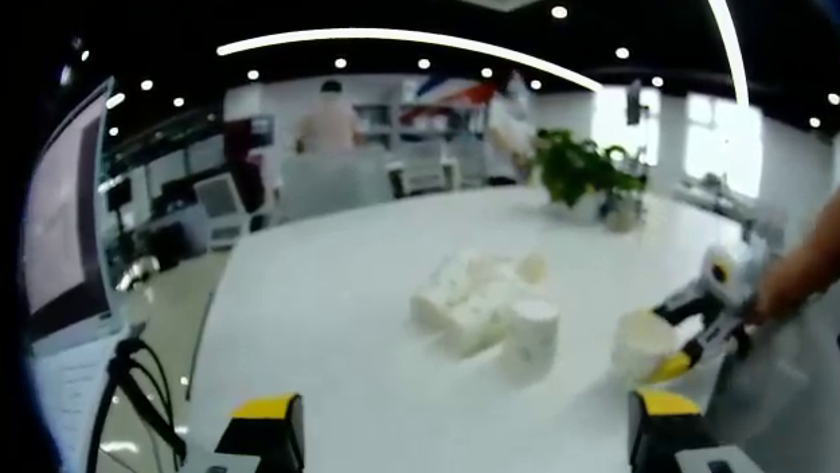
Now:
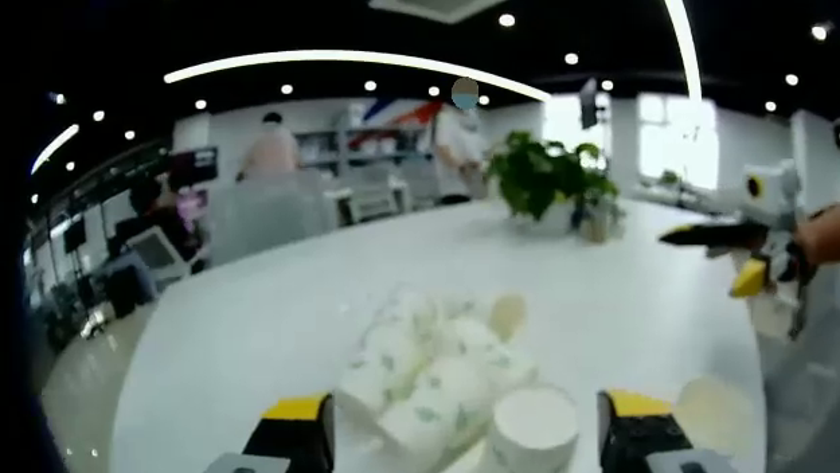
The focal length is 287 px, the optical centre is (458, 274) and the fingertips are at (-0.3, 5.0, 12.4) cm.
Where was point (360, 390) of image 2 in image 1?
[434, 299]
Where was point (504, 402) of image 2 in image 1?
[520, 302]
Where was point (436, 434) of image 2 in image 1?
[479, 322]
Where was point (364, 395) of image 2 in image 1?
[436, 302]
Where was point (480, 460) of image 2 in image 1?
[501, 352]
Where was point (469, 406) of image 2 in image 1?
[500, 310]
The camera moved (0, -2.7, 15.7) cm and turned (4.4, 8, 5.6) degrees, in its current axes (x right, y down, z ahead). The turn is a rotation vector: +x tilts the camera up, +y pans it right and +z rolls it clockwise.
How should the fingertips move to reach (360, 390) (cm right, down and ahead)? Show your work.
Match in image 1: (434, 299)
Lens distortion: too large to triangulate
Estimated depth ~ 20.9 cm
Right of the camera ~ -7.9 cm
Down from the camera ~ 9.3 cm
Offset = (right, down, depth) - fingertips = (-7.9, 9.3, 20.9) - (-0.3, 5.0, 12.4) = (-7.6, 4.3, 8.5) cm
Between the fingers? no
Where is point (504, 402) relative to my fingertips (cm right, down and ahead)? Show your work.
Match in image 1: (520, 302)
Lens distortion: too large to triangulate
Estimated depth ~ 16.0 cm
Right of the camera ~ 2.8 cm
Down from the camera ~ 7.7 cm
Offset = (right, down, depth) - fingertips = (2.8, 7.7, 16.0) - (-0.3, 5.0, 12.4) = (3.1, 2.7, 3.6) cm
Between the fingers? no
